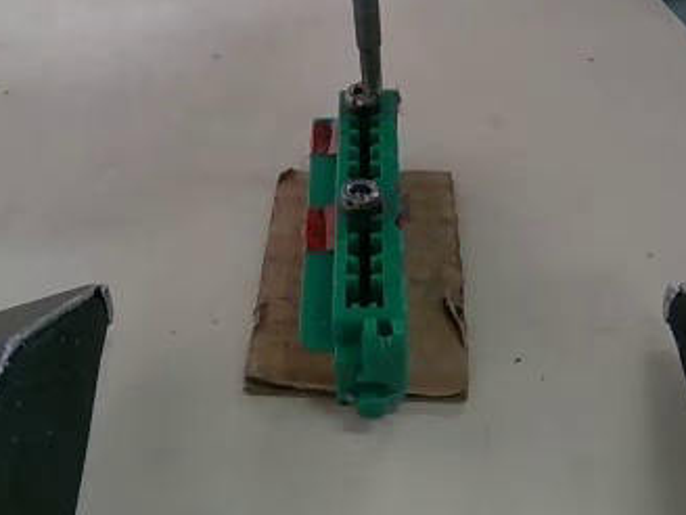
How far does the small green block lie from the point of view of this shot? Tell me briefly. If something is missing from the image, reply none.
Answer:
10.4cm or so.
depth of pixel [664, 170]
Tell me briefly.
Answer:
Maybe 12.9cm.
